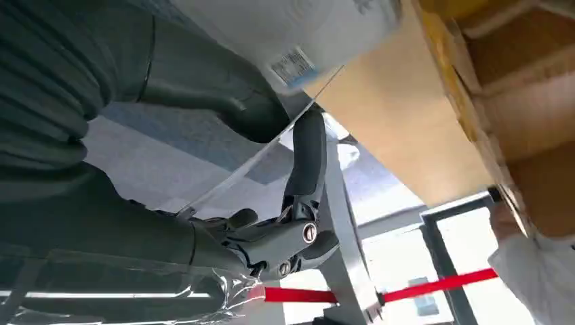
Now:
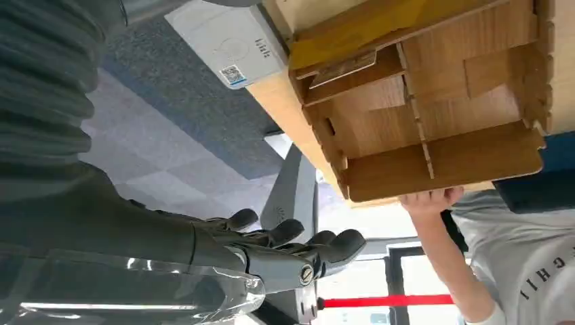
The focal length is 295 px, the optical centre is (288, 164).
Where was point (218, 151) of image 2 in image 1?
[228, 164]
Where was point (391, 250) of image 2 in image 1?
[425, 218]
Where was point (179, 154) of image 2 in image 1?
[187, 177]
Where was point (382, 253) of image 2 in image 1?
[417, 223]
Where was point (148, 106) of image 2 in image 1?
[142, 136]
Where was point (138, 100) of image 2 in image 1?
[129, 132]
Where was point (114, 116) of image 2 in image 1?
[108, 155]
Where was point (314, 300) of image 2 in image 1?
[375, 296]
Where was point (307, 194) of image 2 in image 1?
[337, 188]
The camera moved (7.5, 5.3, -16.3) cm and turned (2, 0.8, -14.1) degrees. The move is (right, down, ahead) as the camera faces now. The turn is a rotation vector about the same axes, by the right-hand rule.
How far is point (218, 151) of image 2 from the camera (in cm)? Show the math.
In image 1: (228, 164)
Lens distortion: small
Corrected for the turn = (228, 164) rotated by (-2, -0.8, 14.1) degrees = (224, 159)
Disparity in y = 159 - 151 = 8 px, too small to triangulate
Depth ≈ 189.8 cm
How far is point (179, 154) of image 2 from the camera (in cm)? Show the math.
In image 1: (187, 177)
Lens distortion: small
Corrected for the turn = (187, 177) rotated by (-2, -0.8, 14.1) degrees = (181, 162)
Disparity in y = 162 - 154 = 8 px, too small to triangulate
Depth ≈ 195.3 cm
